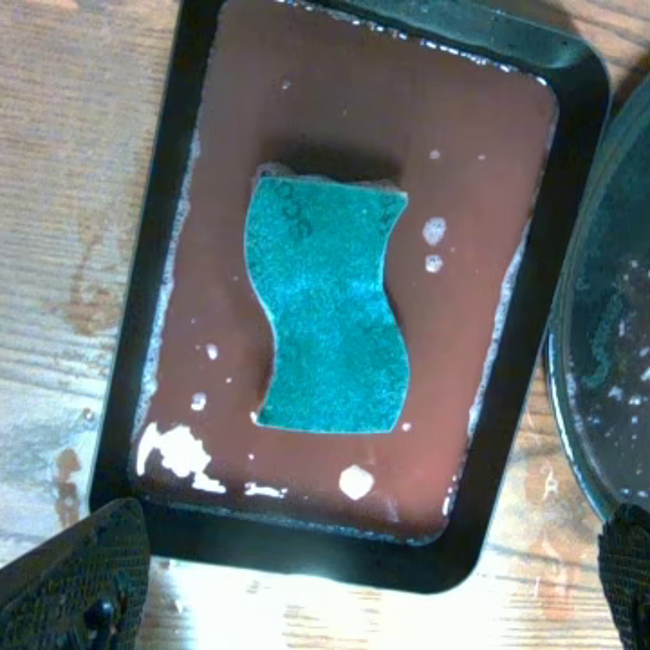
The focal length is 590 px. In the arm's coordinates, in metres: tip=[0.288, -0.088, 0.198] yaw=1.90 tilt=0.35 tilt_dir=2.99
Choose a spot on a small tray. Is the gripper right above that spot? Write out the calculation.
Small tray: pixel (165, 325)
Where the gripper would land: (308, 342)
Gap right in the image ≈ -0.068 m
Gap up in the image ≈ 0.005 m
Image right, in the arm's axes = (cos(yaw), sin(yaw)) = (cos(1.90), sin(1.90)) = (-0.323, 0.946)
Image up, in the arm's axes = (-sin(yaw), cos(yaw)) = (-0.946, -0.323)
Move = gap right * image right + gap up * image up = -0.068 * (-0.323, 0.946) + 0.005 * (-0.946, -0.323) = (0.017, -0.066) m
New position = tip + move = (0.288, -0.088) + (0.017, -0.066) = (0.305, -0.154) m
Length of the move = sqrt(0.017^2 + (-0.066)^2) = 0.068 m
Lined up (within 0.02 m)? 0.068 >= 0.02, so no
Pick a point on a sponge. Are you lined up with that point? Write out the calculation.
Sponge: pixel (333, 297)
Where the gripper would land: (308, 342)
Gap right in the image ≈ 0.012 m
Gap up in the image ≈ 0.021 m
Image right, in the arm's axes = (cos(yaw), sin(yaw)) = (cos(1.90), sin(1.90)) = (-0.323, 0.946)
Image up, in the arm's axes = (-sin(yaw), cos(yaw)) = (-0.946, -0.323)
Move = gap right * image right + gap up * image up = 0.012 * (-0.323, 0.946) + 0.021 * (-0.946, -0.323) = (-0.024, 0.005) m
New position = tip + move = (0.288, -0.088) + (-0.024, 0.005) = (0.264, -0.083) m
Length of the move = sqrt((-0.024)^2 + 0.005^2) = 0.025 m
Lined up (within 0.02 m)? 0.025 >= 0.02, so no
